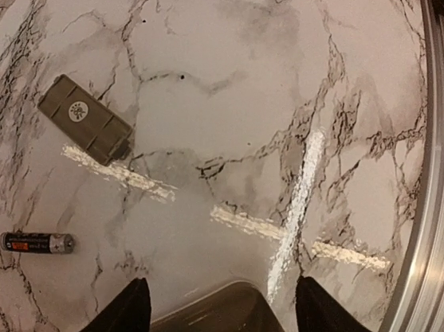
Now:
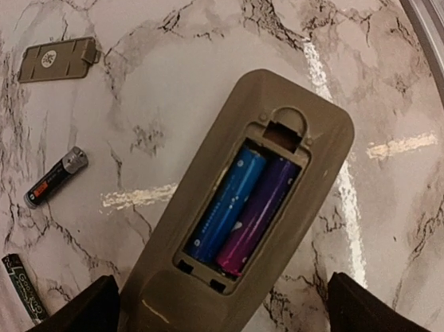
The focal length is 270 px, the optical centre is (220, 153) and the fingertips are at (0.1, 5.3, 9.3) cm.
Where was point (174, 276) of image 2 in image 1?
out of view
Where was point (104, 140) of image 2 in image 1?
[95, 242]
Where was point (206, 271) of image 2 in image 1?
out of view
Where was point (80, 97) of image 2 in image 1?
[90, 183]
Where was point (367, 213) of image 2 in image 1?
out of view
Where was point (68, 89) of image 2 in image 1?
[83, 165]
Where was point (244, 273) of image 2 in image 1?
out of view
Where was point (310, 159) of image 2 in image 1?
out of view
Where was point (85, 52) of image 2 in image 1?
[116, 149]
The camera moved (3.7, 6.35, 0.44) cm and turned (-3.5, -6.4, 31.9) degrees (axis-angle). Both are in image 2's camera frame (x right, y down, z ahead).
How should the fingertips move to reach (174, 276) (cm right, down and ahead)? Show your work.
In image 1: out of view, so can't triangulate
Estimated depth ≈ 8.6 cm
Right of the camera ≈ -1.6 cm
Down from the camera ≈ 4.3 cm
From the fingertips = (right, down, depth) - fingertips = (-1.6, 4.3, 8.6) - (0.1, 5.3, 9.3) = (-1.7, -1.0, -0.7) cm
Between the fingers? maybe
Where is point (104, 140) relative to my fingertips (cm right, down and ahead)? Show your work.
In image 1: (95, 242)
Lens distortion: too large to triangulate
Estimated depth ≈ 11.9 cm
Right of the camera ≈ -5.4 cm
Down from the camera ≈ -0.6 cm
From the fingertips = (right, down, depth) - fingertips = (-5.4, -0.6, 11.9) - (0.1, 5.3, 9.3) = (-5.5, -5.9, 2.6) cm
Between the fingers? no
